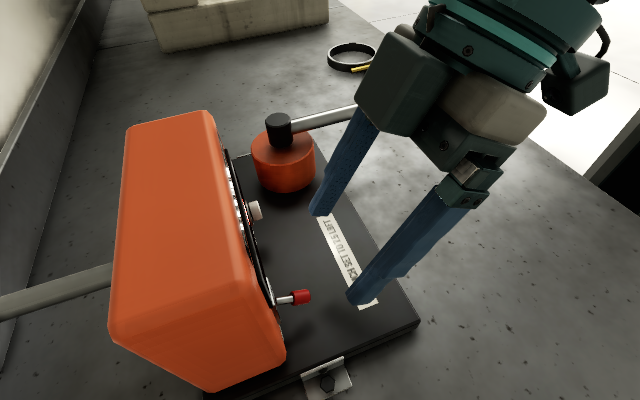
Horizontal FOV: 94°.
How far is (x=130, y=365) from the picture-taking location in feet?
0.927

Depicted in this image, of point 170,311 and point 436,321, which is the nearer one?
point 170,311

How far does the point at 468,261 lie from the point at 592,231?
0.522 ft

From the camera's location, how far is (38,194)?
404 millimetres

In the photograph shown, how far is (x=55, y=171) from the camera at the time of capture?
0.456m

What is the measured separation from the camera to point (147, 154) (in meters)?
0.218

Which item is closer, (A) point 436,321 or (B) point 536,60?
(B) point 536,60

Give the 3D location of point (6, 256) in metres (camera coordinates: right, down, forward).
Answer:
(-0.340, 0.061, 0.327)

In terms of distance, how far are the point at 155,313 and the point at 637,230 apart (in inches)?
19.55

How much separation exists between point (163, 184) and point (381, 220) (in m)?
0.259

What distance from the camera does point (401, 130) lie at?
0.467ft

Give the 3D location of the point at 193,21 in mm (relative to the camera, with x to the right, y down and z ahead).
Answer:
(-298, -421, 711)

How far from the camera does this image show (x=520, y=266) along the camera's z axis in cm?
33.0

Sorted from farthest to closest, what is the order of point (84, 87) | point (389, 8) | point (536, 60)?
point (389, 8)
point (84, 87)
point (536, 60)

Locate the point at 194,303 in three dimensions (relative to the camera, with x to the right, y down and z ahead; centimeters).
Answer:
(-6.0, 4.9, 14.4)

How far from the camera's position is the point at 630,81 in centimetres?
222.4

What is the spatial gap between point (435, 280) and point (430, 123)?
233mm

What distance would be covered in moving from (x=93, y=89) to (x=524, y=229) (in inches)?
32.48

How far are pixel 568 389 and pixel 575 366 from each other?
0.90 inches

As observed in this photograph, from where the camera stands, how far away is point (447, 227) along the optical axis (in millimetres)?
155

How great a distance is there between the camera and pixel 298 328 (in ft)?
0.913

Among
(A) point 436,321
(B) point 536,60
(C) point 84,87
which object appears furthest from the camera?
(C) point 84,87

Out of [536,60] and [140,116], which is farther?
[140,116]
